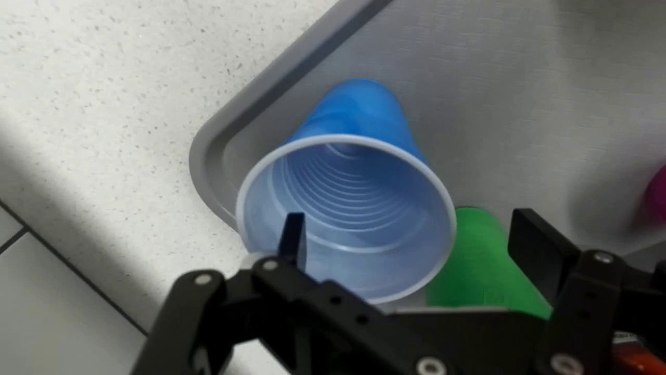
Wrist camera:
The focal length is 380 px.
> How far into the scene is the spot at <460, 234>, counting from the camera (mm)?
265 millimeters
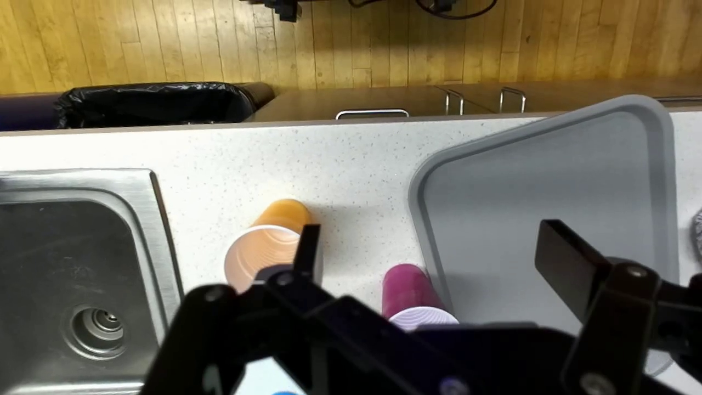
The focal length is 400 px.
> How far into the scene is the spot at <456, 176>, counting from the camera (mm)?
475 millimeters
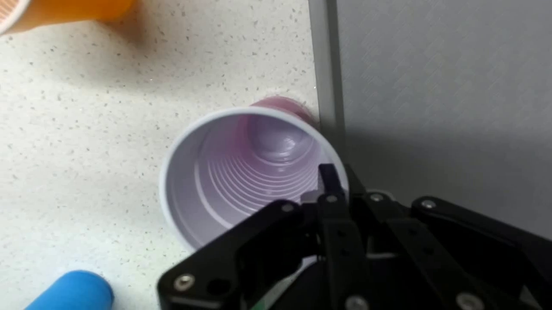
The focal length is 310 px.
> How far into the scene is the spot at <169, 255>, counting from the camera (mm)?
307 millimeters
